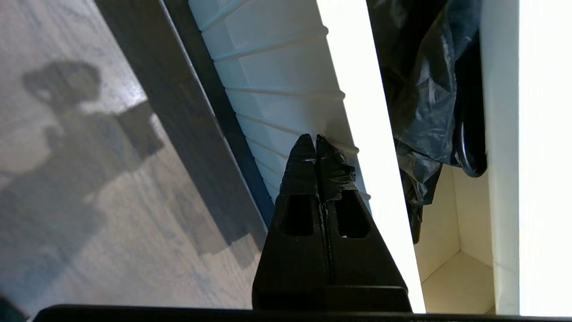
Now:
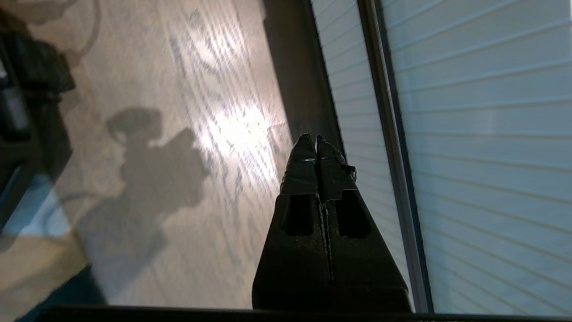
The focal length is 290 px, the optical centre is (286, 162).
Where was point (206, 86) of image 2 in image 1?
[77, 39]
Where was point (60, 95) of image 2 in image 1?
out of view
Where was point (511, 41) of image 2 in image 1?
out of view
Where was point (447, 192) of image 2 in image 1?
hidden
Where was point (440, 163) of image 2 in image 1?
hidden
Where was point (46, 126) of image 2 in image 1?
out of view
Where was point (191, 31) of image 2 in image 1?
out of view
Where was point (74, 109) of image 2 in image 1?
out of view
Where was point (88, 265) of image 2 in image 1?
out of view
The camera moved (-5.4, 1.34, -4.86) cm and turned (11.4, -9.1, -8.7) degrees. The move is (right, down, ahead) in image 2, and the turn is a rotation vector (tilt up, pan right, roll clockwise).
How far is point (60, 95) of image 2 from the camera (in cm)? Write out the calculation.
In image 1: out of view, so can't triangulate
Estimated depth ≈ 44.3 cm
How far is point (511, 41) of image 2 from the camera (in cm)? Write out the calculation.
In image 1: out of view, so can't triangulate
Estimated depth ≈ 18.5 cm
